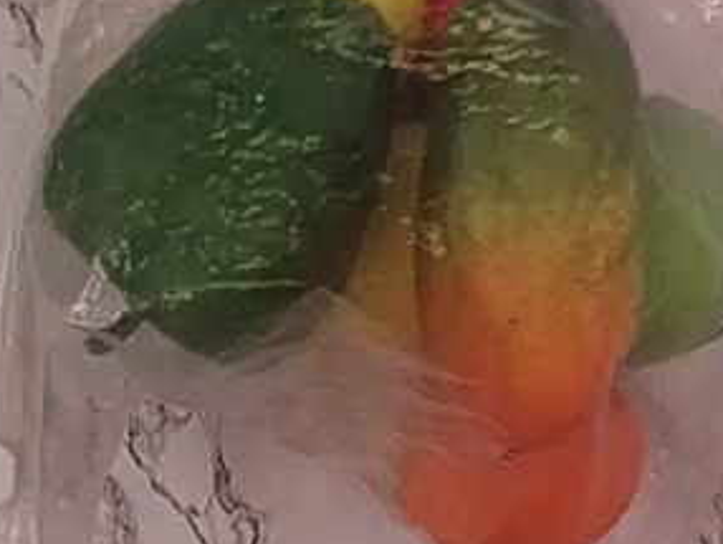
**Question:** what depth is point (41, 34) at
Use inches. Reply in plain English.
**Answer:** 11 inches or so.

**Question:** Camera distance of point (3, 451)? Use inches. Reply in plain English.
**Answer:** The depth is 11 inches.

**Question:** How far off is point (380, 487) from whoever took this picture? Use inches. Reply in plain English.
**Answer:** Close to 12 inches.

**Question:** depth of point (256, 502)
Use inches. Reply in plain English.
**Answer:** That's 11 inches.

